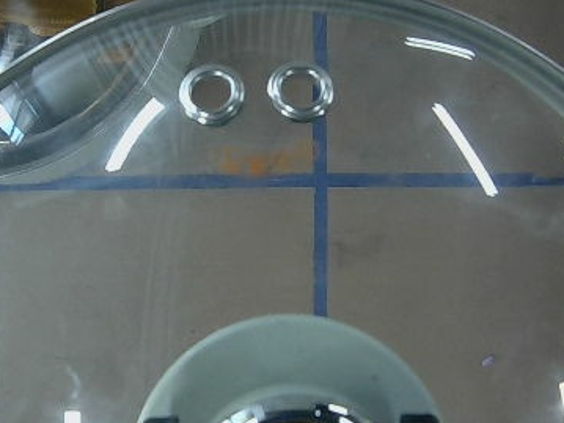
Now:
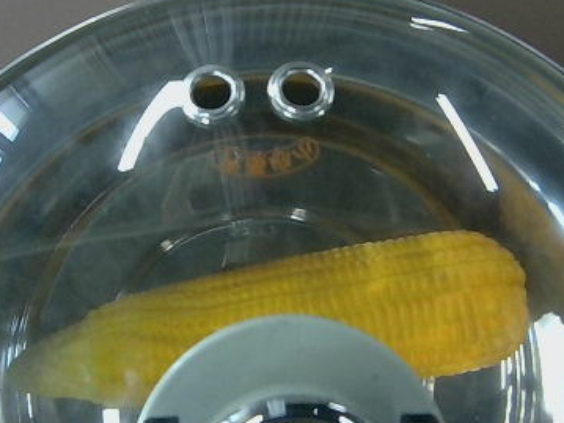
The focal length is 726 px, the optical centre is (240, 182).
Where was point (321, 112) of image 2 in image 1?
out of view
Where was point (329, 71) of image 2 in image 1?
out of view
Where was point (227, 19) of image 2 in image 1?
out of view
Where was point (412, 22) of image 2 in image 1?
out of view
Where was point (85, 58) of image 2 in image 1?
out of view
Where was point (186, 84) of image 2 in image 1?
out of view
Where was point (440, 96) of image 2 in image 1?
out of view
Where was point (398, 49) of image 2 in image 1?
out of view
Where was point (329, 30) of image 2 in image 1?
out of view
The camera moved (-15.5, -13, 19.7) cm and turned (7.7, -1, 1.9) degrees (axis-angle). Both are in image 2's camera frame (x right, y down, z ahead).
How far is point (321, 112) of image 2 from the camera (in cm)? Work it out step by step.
In image 1: out of view, so can't triangulate
Estimated depth: about 22.0 cm
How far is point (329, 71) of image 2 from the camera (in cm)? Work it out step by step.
In image 1: out of view, so can't triangulate
Estimated depth: about 21.5 cm
